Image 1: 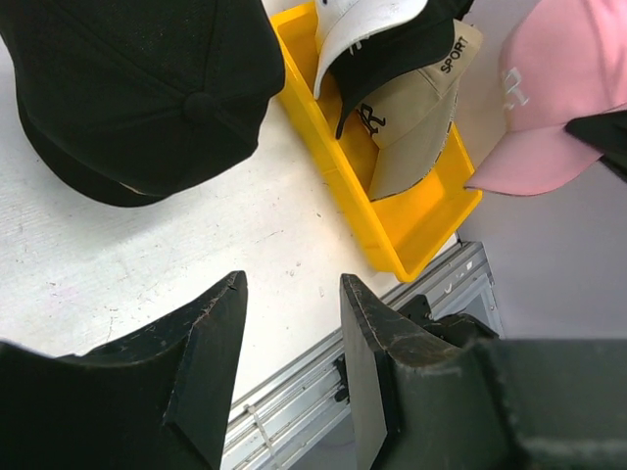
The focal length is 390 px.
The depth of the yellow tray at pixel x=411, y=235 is 61.3 cm.
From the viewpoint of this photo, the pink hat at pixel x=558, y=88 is 34.7 cm away.
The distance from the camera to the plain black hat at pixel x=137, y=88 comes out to 18.7 cm.
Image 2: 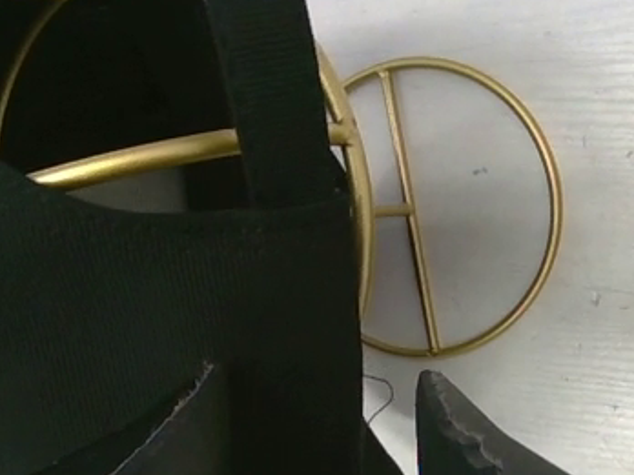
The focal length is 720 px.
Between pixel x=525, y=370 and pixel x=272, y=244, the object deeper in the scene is pixel x=525, y=370.
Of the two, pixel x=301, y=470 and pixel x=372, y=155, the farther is pixel x=372, y=155.
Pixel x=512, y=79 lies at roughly 31.8 cm from the camera.
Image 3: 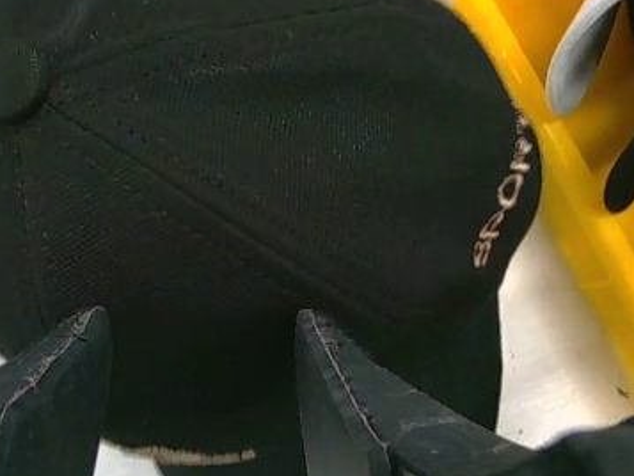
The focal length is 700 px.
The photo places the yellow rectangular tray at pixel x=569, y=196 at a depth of 35.3 cm.
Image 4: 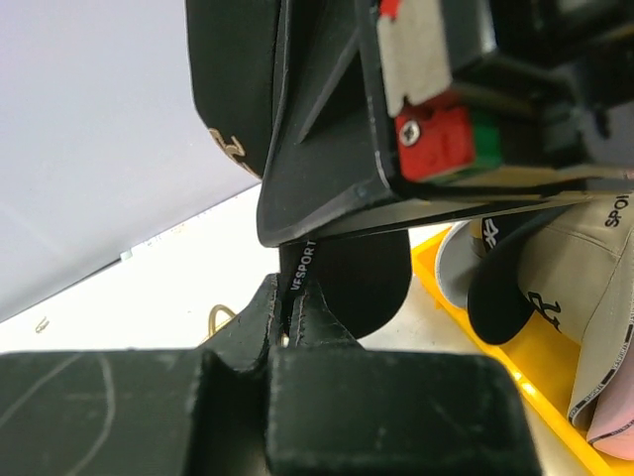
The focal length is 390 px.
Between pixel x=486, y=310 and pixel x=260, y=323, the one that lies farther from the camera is pixel x=486, y=310.
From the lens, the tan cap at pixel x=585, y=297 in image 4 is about 33.8 cm away.
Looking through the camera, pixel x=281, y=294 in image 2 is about 14.5 cm away.
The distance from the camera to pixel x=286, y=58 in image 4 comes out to 8.6 cm.
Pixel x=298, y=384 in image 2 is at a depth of 15.0 cm.
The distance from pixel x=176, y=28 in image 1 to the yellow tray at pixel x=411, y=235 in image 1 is 49.7 cm.
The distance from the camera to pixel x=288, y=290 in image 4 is 13.1 cm.
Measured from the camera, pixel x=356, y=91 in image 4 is 6.8 cm away.
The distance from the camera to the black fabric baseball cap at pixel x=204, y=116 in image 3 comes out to 15.1 cm.
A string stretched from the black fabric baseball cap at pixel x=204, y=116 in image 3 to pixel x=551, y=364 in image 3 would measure 31.2 cm.
